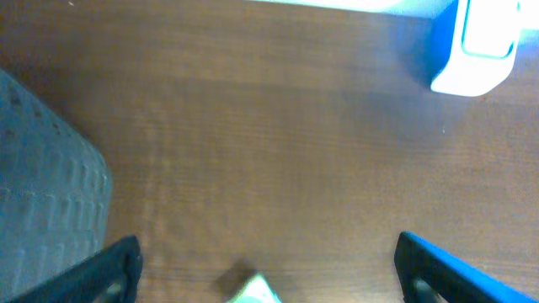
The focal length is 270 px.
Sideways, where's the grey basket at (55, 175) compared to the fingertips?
16.7 centimetres to the left
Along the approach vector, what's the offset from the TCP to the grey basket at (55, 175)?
10.9 centimetres
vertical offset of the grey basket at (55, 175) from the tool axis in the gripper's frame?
3.6 centimetres down
